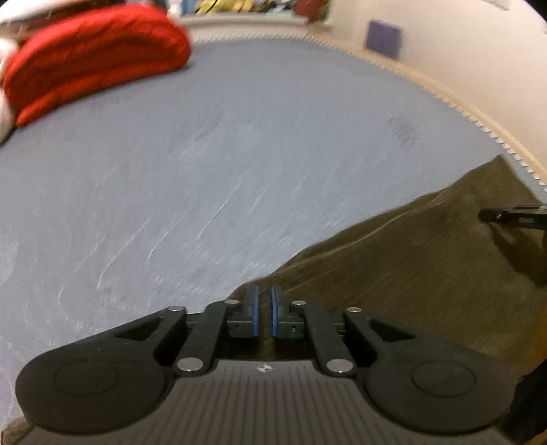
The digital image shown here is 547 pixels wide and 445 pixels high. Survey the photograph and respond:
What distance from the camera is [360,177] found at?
0.30 metres

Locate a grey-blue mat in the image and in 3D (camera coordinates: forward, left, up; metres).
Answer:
(204, 154), at (0.305, 0.079, 0.094)

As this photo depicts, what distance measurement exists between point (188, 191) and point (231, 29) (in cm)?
121.2

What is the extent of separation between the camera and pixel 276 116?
1.262 ft

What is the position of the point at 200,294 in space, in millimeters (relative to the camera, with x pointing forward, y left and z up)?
(188, 51, -50)

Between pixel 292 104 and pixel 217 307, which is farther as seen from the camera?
pixel 292 104

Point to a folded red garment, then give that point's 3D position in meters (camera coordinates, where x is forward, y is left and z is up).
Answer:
(92, 58), at (0.433, 0.459, 0.448)

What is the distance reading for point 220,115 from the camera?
1.243ft

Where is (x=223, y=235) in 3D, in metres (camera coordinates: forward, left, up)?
(0.226, 0.039, -0.005)

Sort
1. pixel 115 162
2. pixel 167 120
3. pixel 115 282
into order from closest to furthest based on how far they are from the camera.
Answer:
pixel 115 282 → pixel 115 162 → pixel 167 120

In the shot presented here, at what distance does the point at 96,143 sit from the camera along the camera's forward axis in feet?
1.06

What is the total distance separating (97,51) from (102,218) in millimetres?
558

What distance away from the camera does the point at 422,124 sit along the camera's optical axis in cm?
44.6

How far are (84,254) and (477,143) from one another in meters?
0.77

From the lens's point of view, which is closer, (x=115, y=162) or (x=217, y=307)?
(x=217, y=307)

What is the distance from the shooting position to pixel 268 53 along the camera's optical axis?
726 millimetres

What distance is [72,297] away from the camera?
0.17m

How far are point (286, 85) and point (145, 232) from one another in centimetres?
44.5

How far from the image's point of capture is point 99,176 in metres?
0.27
